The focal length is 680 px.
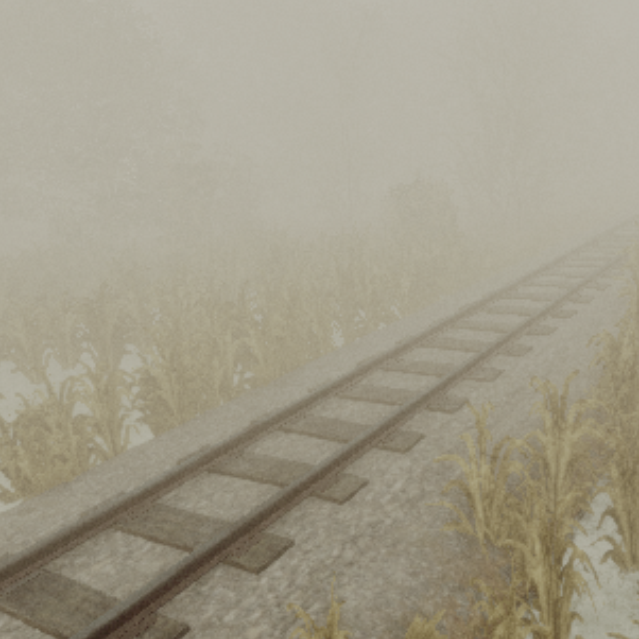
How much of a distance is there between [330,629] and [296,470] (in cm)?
332

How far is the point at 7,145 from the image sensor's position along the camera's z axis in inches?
1122

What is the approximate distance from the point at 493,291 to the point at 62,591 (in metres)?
10.4

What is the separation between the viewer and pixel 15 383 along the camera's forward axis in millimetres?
16507

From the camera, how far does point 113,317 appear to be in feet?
50.1

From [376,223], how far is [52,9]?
15.9 metres

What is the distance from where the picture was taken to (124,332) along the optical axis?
16670 mm

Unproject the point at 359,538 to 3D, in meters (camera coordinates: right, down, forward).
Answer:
(0.45, 2.08, 6.94)

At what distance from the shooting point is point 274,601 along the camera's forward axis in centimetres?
621

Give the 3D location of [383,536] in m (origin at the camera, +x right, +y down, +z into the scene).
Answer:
(0.69, 2.10, 7.03)

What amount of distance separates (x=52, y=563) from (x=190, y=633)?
6.61 feet

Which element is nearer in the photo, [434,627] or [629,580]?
[434,627]

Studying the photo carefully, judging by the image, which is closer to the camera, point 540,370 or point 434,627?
point 434,627

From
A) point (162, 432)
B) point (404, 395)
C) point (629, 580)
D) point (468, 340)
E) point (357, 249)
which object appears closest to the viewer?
point (629, 580)

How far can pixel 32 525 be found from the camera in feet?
27.7

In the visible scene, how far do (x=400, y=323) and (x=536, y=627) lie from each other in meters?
9.54

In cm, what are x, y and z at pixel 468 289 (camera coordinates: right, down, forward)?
(381, -78, 1688)

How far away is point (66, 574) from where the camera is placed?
23.3 feet

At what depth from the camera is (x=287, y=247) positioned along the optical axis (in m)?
20.2

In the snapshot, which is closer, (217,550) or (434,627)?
(434,627)

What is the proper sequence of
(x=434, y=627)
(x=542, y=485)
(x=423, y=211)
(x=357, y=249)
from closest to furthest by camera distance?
(x=434, y=627), (x=542, y=485), (x=357, y=249), (x=423, y=211)
